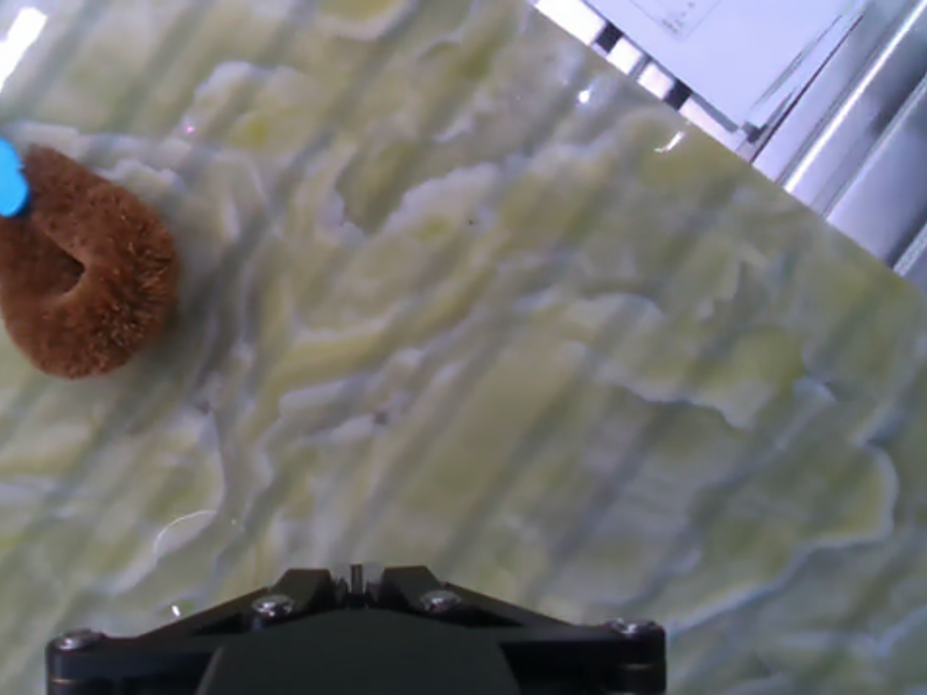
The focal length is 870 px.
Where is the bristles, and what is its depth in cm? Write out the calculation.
Pixel: (82, 271)
Opposite edges: (10, 335), (136, 196)
Size in pixels = sqrt((136 - 10)^2 + (335 - 196)^2) = 188 px
Real size: about 7.7 cm
Distance = focal length * real size / size in pixels = 870 * 7.7 / 188 = 35.6 cm
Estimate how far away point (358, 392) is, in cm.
39.8
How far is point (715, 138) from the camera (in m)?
0.388
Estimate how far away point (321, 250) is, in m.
0.398
